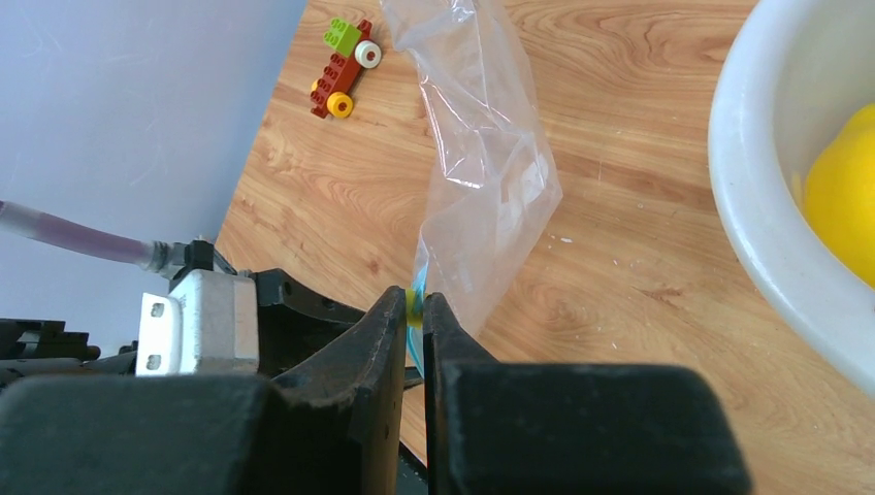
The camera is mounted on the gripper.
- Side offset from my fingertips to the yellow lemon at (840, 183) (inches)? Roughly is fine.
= right by 6
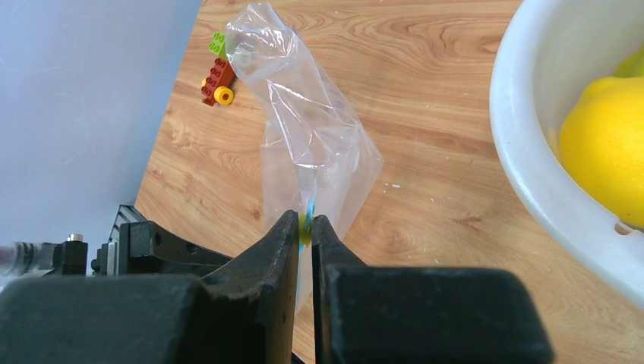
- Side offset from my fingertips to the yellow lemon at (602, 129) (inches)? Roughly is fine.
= right by 6
